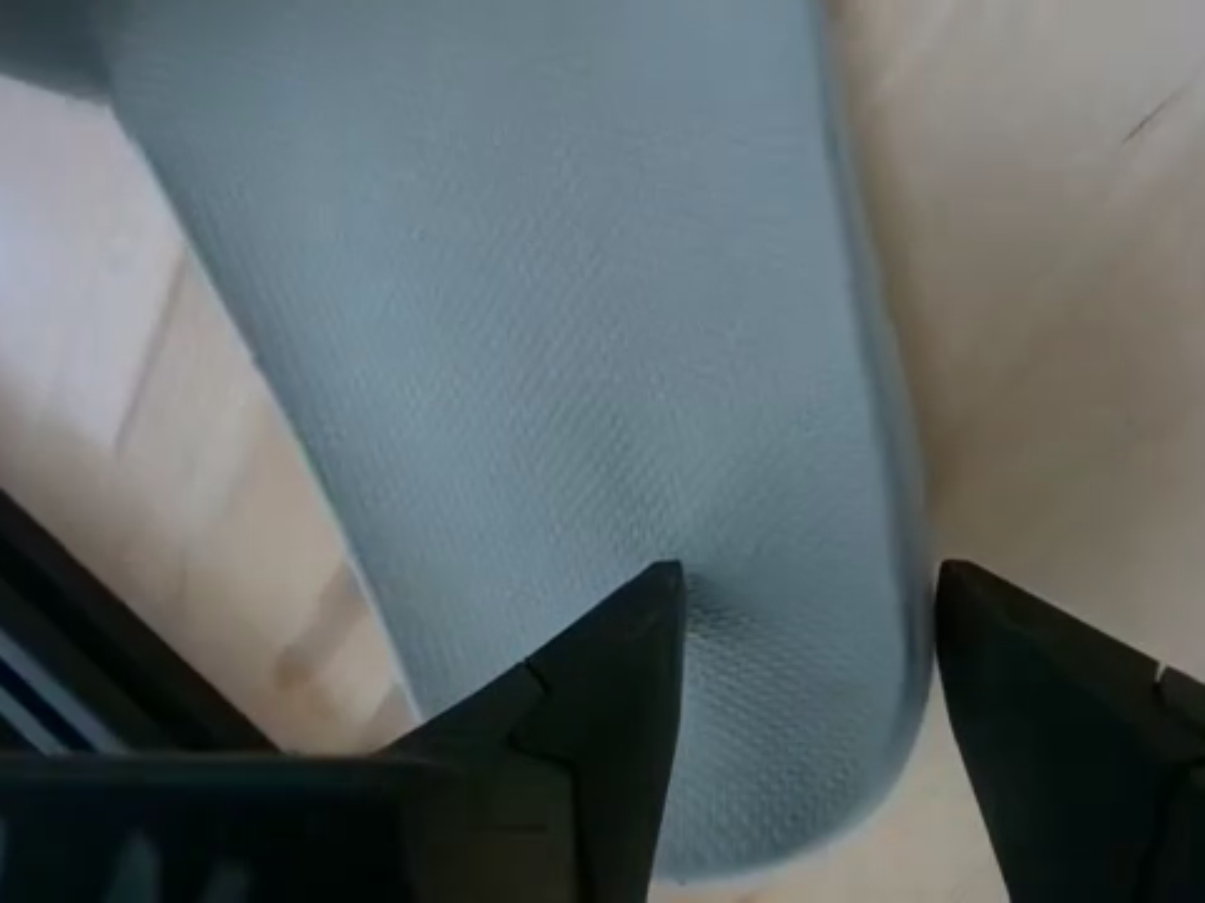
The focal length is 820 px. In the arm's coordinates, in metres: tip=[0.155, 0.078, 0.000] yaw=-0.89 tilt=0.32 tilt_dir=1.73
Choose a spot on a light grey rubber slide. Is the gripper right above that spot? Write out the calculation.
Light grey rubber slide: at (510, 191)
Spot straight below the gripper: (803, 576)
Gap right in the image ≈ -0.044 m
Gap up in the image ≈ 0.056 m
Image right, in the arm's axes = (cos(yaw), sin(yaw)) = (cos(-0.89), sin(-0.89)) = (0.629, -0.777)
Image up, in the arm's axes = (-sin(yaw), cos(yaw)) = (0.777, 0.629)
Move = gap right × image right + gap up × image up = -0.044 × (0.629, -0.777) + 0.056 × (0.777, 0.629) = (0.016, 0.069) m
Target = tip + move = (0.155, 0.078) + (0.016, 0.069) = (0.171, 0.147) m
Length of the move = √(0.016² + 0.069²) = 0.071 m
Lined up (within 0.02 m)? 0.071 ≥ 0.02, so no
